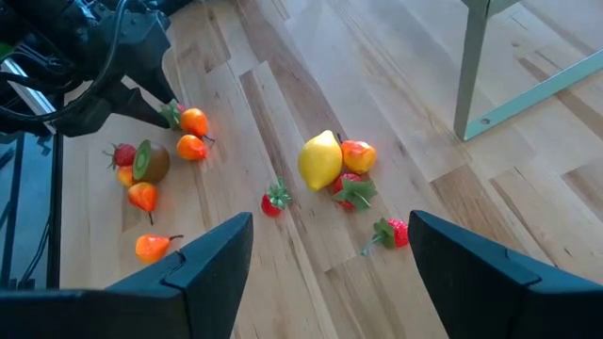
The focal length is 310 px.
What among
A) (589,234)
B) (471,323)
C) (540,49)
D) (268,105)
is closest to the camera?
(471,323)

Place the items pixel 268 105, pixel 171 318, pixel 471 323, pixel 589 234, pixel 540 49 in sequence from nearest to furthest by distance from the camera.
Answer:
pixel 171 318 → pixel 471 323 → pixel 589 234 → pixel 540 49 → pixel 268 105

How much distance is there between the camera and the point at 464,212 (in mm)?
259

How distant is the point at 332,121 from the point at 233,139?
0.409ft

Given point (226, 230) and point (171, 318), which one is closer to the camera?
point (171, 318)

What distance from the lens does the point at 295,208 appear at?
312mm

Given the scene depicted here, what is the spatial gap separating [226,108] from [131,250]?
8.18 inches

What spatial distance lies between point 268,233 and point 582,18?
1.208ft

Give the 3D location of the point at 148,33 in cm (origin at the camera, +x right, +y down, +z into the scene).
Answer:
(-15.5, -13.2, 29.4)

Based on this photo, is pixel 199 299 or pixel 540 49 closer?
pixel 199 299

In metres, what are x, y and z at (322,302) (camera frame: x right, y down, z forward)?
(0.014, 0.119, 0.269)

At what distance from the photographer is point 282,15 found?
0.43 meters

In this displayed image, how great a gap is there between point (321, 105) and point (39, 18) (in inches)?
10.82

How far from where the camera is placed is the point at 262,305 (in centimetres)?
28.6

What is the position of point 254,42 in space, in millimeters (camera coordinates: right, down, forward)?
(-74, -178, 427)

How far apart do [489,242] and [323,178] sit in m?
0.21

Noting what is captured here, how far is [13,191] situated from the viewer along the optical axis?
184.2 centimetres

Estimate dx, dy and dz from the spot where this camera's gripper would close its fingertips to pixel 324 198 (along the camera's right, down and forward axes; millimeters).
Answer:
(7, 11, 197)

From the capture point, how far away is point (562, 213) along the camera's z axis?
0.24m

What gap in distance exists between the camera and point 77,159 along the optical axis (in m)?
0.46

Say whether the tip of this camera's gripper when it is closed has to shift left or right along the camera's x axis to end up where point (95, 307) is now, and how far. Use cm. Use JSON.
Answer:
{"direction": "left", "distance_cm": 3.6}

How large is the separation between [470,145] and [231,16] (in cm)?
39.1

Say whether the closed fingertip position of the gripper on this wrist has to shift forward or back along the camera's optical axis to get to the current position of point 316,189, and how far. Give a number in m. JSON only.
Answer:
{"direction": "forward", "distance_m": 0.179}

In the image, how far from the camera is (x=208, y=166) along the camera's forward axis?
0.37 metres

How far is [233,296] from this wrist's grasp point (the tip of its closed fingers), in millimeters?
43

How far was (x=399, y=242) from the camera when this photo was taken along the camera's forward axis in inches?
10.11

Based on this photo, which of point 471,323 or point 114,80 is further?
point 114,80
